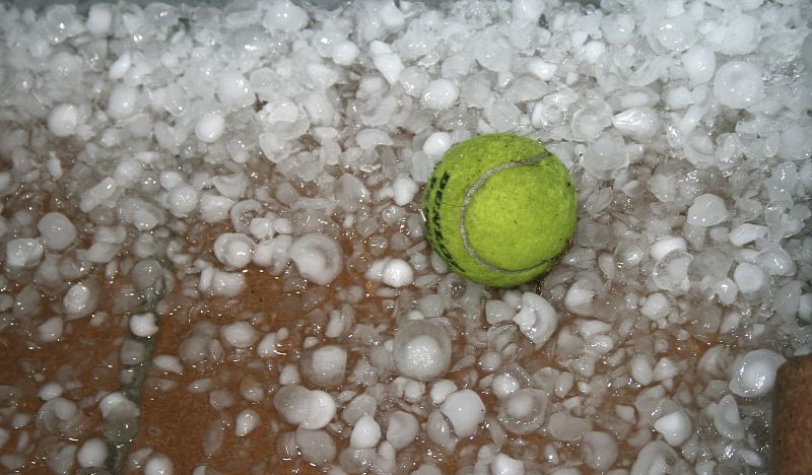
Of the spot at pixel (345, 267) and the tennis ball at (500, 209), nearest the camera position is the tennis ball at (500, 209).
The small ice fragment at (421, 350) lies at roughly 552 mm from the camera.
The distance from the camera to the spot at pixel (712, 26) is 604 mm.
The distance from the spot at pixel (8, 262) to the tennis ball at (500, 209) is 248 mm.
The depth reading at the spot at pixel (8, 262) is 597 mm.
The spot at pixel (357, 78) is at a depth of 619 mm.
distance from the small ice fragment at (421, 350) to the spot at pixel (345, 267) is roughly 63 mm
